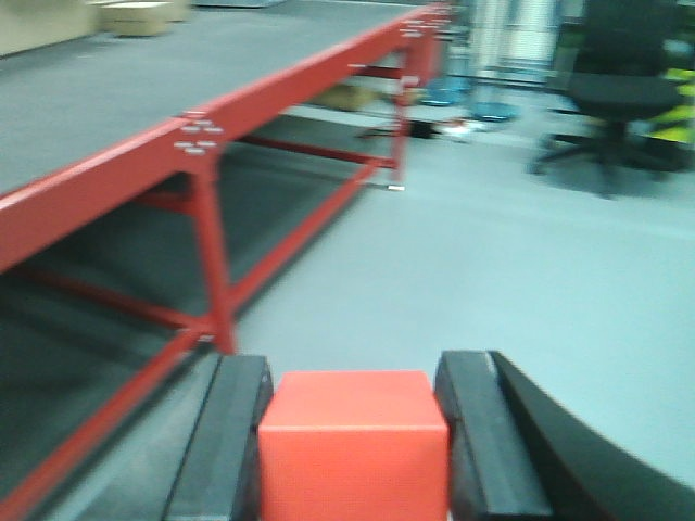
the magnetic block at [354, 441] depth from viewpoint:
0.1 metres
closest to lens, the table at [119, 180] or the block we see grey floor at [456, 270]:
the table
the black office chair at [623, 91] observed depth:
2.3 metres
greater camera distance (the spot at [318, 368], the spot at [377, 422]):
the spot at [318, 368]
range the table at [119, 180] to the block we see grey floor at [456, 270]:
1.3 metres
